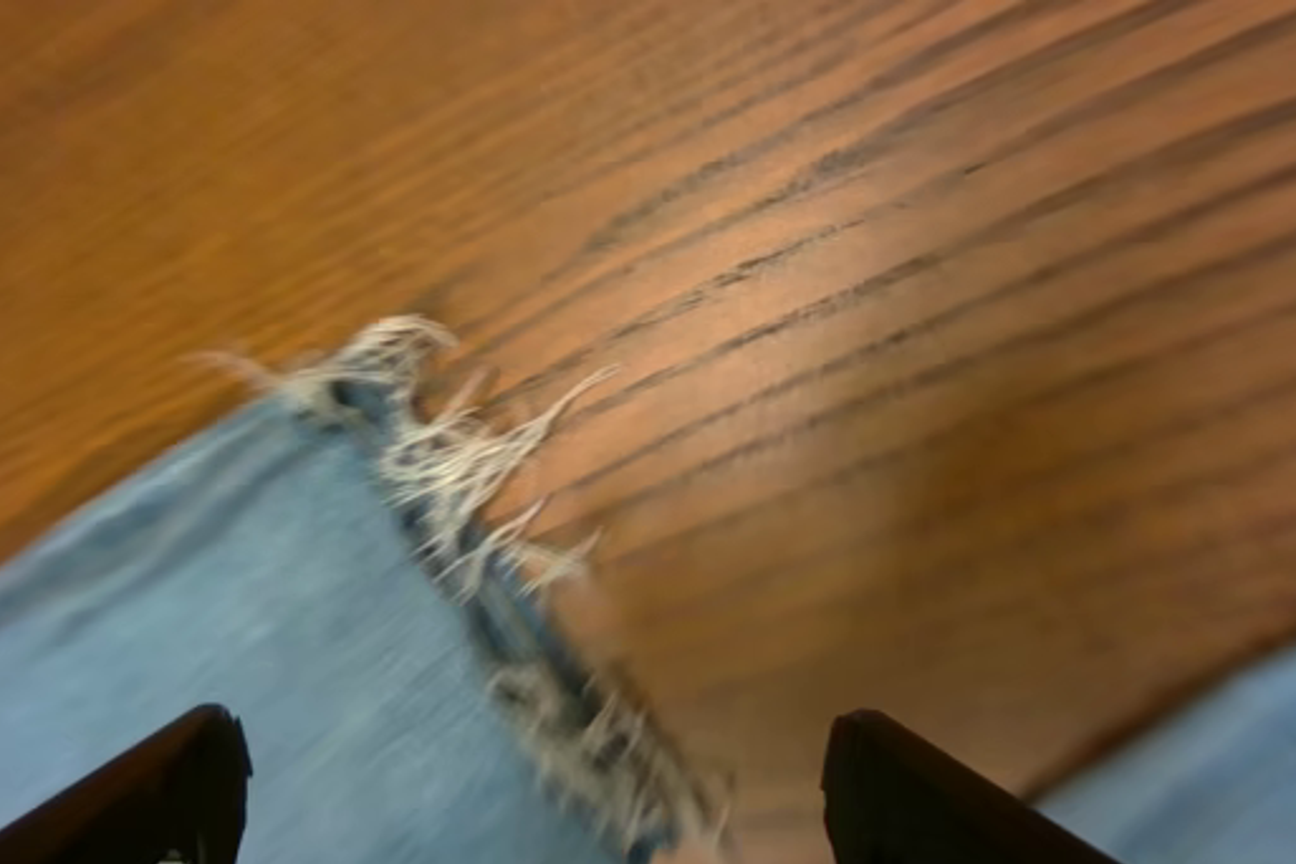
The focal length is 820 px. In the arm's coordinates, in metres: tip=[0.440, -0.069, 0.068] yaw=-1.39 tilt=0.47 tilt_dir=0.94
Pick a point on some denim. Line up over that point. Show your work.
Denim: at (228, 589)
Spot straight below the gripper: (655, 592)
Offset right in the image ≈ -0.107 m
Offset up in the image ≈ -0.010 m
Image right, in the arm's axes = (cos(yaw), sin(yaw)) = (cos(-1.39), sin(-1.39)) = (0.180, -0.984)
Image up, in the arm's axes = (-sin(yaw), cos(yaw)) = (0.984, 0.180)
Move = offset right × image right + offset up × image up = -0.107 × (0.180, -0.984) + (-0.010) × (0.984, 0.180) = (-0.029, 0.103) m
Target = tip + move = (0.440, -0.069) + (-0.029, 0.103) = (0.411, 0.034) m
Length of the move = √((-0.029)² + 0.103²) = 0.107 m
Lined up to begin with (within 0.02 m)? 0.107 ≥ 0.02, so no
